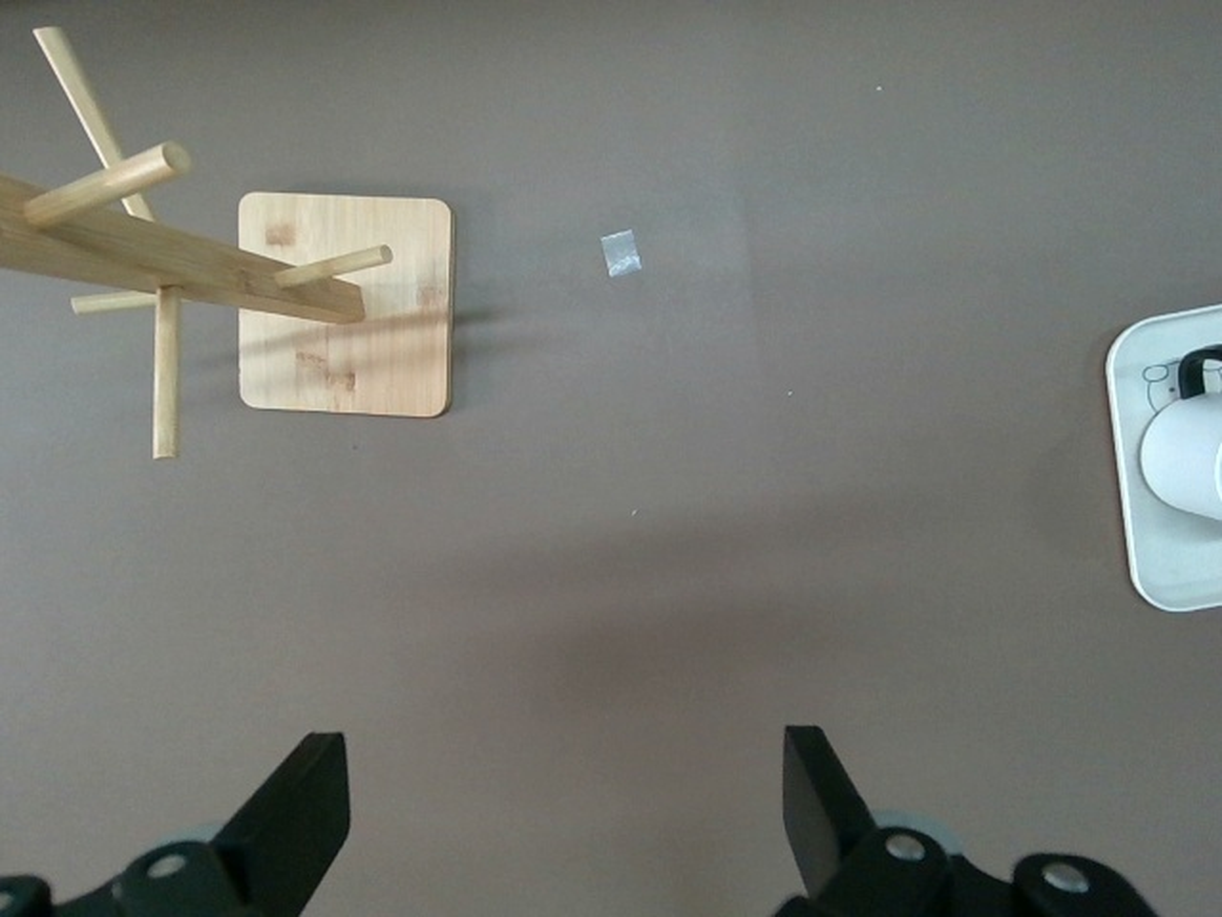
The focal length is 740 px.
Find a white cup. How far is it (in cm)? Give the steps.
Pixel: (1180, 444)
Opposite edges: (1180, 362), (1180, 509)
Apparent size = 509 - 362 = 147 px
Real size ≈ 10.5 cm
Distance from the camera = focal length × real size / apparent size = 740 × 10.5 / 147 = 52.9 cm
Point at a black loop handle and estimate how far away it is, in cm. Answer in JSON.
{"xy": [1194, 363], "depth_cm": 52.0}
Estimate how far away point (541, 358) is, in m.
0.56
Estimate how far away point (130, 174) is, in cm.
23.0
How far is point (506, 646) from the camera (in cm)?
58.3
